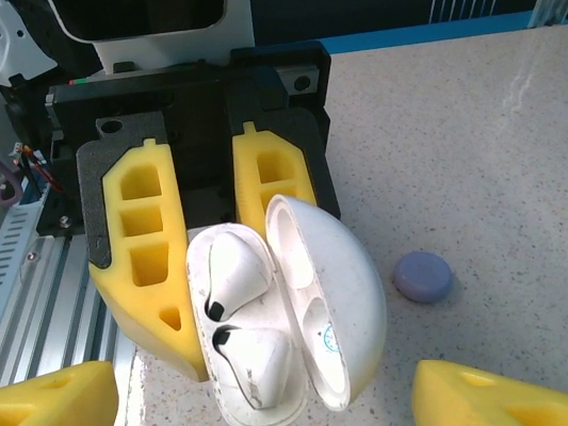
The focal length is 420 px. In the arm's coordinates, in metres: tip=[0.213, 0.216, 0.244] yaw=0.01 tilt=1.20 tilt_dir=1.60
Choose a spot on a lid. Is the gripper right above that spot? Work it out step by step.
Lid: at (341, 309)
Spot straight below the gripper: (263, 382)
Gap right in the image ≈ 0.017 m
Gap up in the image ≈ 0.006 m
Image right, in the arm's axes = (cos(yaw), sin(yaw)) = (cos(0.01), sin(0.01)) = (1.000, 0.010)
Image up, in the arm's axes = (-sin(yaw), cos(yaw)) = (-0.010, 1.000)
Move = gap right × image right + gap up × image up = 0.017 × (1.000, 0.010) + 0.006 × (-0.010, 1.000) = (0.017, 0.006) m
Goal = tip + move = (0.213, 0.216) + (0.017, 0.006) = (0.230, 0.222) m
Distance to move = √(0.017² + 0.006²) = 0.018 m
Lined up (within 0.02 m)? 0.018 < 0.02, so yes
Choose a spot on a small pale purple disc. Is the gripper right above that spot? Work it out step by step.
Small pale purple disc: at (422, 277)
Spot straight below the gripper: (263, 382)
Gap right in the image ≈ 0.128 m
Gap up in the image ≈ 0.175 m
Image right, in the arm's axes = (cos(yaw), sin(yaw)) = (cos(0.01), sin(0.01)) = (1.000, 0.010)
Image up, in the arm's axes = (-sin(yaw), cos(yaw)) = (-0.010, 1.000)
Move = gap right × image right + gap up × image up = 0.128 × (1.000, 0.010) + 0.175 × (-0.010, 1.000) = (0.126, 0.176) m
Goal = tip + move = (0.213, 0.216) + (0.126, 0.176) = (0.339, 0.392) m
Distance to move = √(0.126² + 0.176²) = 0.216 m
Lined up (within 0.02 m)? 0.216 ≥ 0.02, so no
